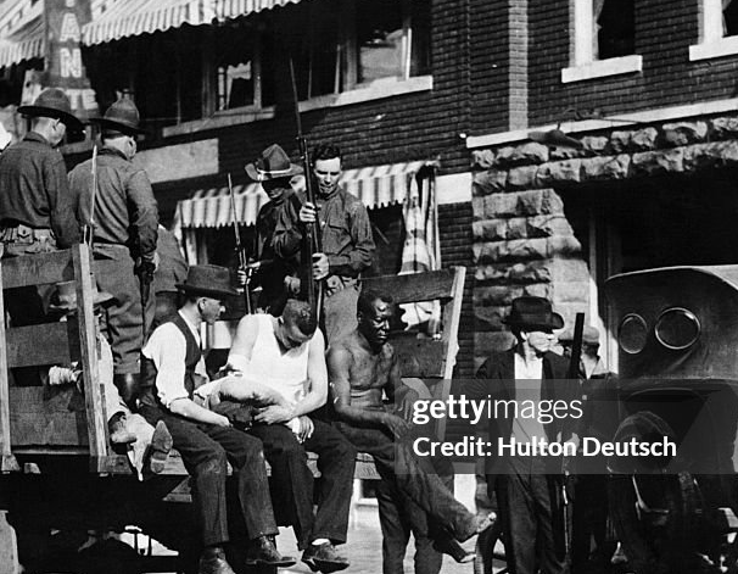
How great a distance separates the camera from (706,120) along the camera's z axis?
16.2m

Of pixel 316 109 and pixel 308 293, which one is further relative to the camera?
pixel 316 109

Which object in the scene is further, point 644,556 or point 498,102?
point 498,102

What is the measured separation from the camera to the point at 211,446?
365 inches

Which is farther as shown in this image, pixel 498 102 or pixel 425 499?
pixel 498 102

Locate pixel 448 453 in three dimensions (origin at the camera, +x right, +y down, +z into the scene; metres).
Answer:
(0.45, 0.94, 10.78)

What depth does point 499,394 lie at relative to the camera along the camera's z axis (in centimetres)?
1019

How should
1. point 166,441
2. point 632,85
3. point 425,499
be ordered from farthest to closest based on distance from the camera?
point 632,85
point 425,499
point 166,441

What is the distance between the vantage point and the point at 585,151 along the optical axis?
56.8 feet

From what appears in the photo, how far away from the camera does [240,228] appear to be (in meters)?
21.3

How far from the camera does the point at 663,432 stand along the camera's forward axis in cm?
1046

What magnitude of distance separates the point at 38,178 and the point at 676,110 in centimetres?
762

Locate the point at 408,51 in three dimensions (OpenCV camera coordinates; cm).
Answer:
(41, -244, 1982)

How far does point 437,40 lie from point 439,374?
29.6 ft

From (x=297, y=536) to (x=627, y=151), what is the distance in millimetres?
8170

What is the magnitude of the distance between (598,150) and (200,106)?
23.3 feet

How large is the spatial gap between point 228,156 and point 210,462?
13197 mm

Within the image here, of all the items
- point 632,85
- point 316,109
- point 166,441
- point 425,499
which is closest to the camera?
point 166,441

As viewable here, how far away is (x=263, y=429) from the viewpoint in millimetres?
9627

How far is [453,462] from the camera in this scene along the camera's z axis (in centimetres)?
1096

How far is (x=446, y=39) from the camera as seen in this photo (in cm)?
1904

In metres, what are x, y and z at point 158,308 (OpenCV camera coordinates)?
(-1.07, 0.11, 9.67)

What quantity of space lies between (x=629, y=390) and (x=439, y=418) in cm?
105
